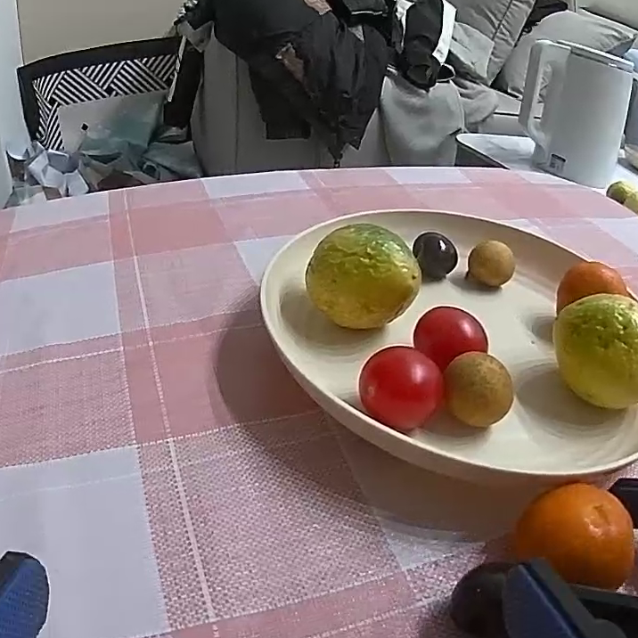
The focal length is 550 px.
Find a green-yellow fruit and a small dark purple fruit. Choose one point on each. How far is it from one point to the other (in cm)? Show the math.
Green-yellow fruit: pixel (361, 276), depth: about 22.9 cm
Small dark purple fruit: pixel (475, 606), depth: about 14.8 cm
Offset across the image: about 11.7 cm
Depth offset = 22.9 - 14.8 = 8.1 cm
Total distance = sqrt(offset across the image^2 + depth offset^2) = sqrt(11.7^2 + 8.1^2) = 14.2 cm
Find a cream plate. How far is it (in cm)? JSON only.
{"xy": [549, 437], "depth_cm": 20.9}
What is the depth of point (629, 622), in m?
0.115
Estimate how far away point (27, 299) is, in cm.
29.5
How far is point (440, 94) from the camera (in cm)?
106.4
